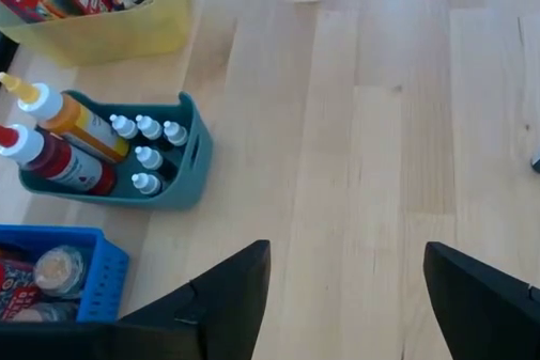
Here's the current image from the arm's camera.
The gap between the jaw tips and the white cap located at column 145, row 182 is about 246 mm.
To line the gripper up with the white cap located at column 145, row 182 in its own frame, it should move 156 mm left and 35 mm down.
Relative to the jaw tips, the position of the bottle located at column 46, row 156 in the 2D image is higher.
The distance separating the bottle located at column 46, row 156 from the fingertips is 285 mm.
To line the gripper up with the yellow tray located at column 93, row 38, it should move 250 mm left and 89 mm up.
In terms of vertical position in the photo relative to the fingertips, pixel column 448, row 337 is further down.
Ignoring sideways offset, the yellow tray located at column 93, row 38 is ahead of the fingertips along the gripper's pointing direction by 308 mm.
